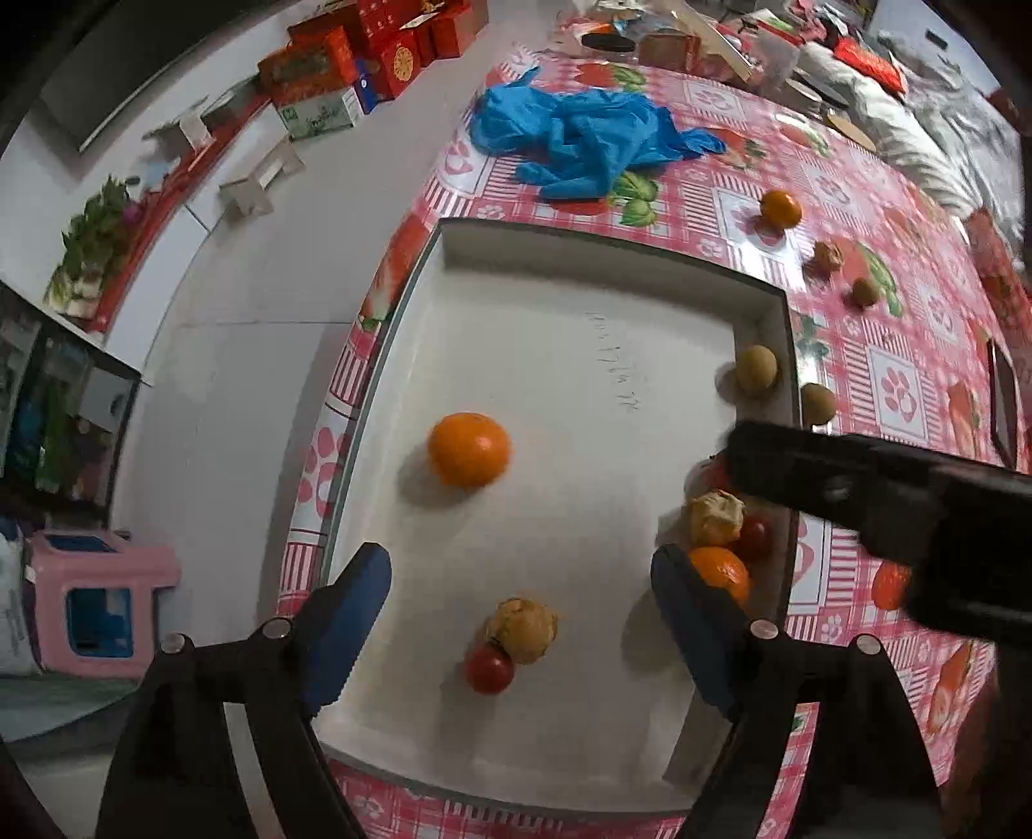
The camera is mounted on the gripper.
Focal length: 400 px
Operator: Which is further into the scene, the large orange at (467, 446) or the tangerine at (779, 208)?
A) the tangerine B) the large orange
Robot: A
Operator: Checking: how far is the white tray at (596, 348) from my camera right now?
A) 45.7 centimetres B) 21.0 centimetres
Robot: B
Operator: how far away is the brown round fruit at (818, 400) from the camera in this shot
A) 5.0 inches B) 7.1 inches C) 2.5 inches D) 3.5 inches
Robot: B
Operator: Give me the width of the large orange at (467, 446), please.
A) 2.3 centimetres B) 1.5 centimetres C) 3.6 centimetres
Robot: C
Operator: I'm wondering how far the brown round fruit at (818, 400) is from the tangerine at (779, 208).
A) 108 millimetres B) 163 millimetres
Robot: B
